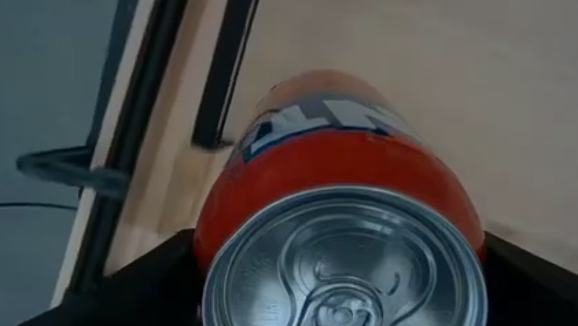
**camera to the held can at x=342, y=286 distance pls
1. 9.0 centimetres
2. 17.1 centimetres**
1

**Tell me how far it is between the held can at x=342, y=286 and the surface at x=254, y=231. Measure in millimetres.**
22 millimetres

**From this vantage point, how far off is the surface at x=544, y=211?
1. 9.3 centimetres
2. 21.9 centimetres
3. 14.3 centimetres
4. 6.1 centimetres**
2

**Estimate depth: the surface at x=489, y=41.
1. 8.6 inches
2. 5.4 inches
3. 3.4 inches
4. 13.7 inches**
1

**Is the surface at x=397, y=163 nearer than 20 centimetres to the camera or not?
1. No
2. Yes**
2

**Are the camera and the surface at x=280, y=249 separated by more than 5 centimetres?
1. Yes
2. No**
1

